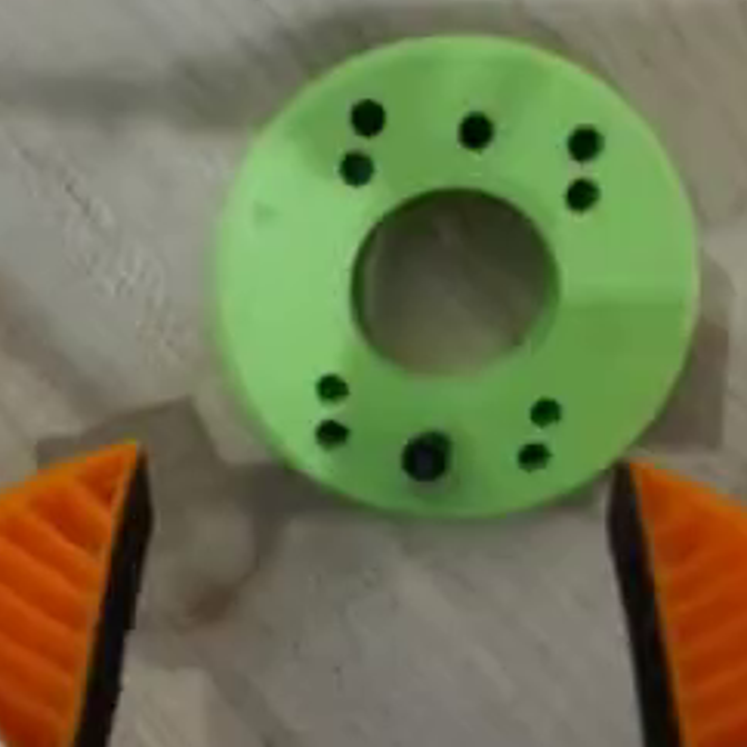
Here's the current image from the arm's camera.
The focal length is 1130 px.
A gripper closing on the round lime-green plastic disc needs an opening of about 0.087 m.
